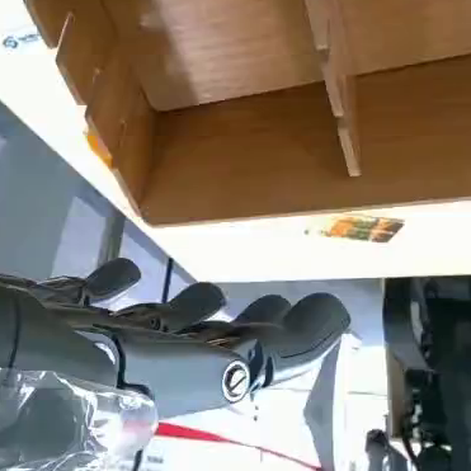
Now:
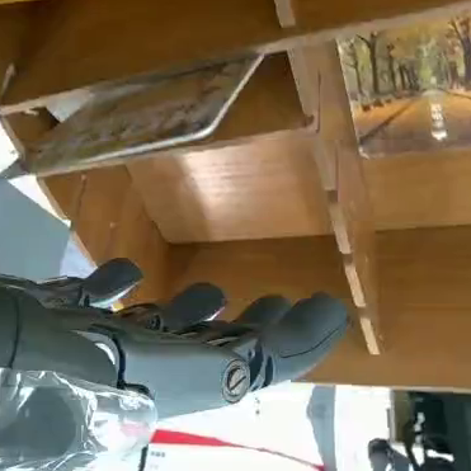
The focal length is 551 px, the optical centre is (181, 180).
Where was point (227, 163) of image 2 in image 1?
[210, 8]
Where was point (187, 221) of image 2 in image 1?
[173, 84]
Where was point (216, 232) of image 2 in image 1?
[202, 94]
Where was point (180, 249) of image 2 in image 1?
[167, 116]
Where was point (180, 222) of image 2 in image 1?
[167, 86]
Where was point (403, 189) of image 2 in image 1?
[381, 23]
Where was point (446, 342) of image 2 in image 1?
[425, 161]
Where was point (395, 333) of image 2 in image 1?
[375, 160]
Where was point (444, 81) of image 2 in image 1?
out of view
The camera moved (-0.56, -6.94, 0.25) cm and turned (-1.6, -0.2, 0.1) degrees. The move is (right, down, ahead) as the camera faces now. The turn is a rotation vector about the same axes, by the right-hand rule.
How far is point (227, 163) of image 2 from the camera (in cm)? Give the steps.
Match in image 1: (210, 8)
Lens distortion: small
Without the rotation = (210, 8) rotated by (1.6, 0.2, -0.1) degrees = (212, -9)
Parallax in y = -9 - 163 = -172 px
Pixels from centre = -9 - 180 = -189 px
Depth = (focal length * move down - pixels from centre * move ahead) / parallax = (551 * (-6.94) - (-189) * 0.25) / (-172) = (-3823.94 - (-47.25)) / (-172) = -3776.69 / (-172) = 22.0 cm
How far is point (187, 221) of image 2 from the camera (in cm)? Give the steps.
Match in image 1: (173, 84)
Lens distortion: small
Without the rotation = (173, 84) rotated by (1.6, 0.2, -0.1) degrees = (175, 68)
Parallax in y = 68 - 221 = -153 px
Pixels from centre = 68 - 180 = -112 px
Depth = (focal length * move down - pixels from centre * move ahead) / parallax = (551 * (-6.94) - (-112) * 0.25) / (-153) = (-3823.94 - (-28)) / (-153) = -3795.94 / (-153) = 24.8 cm
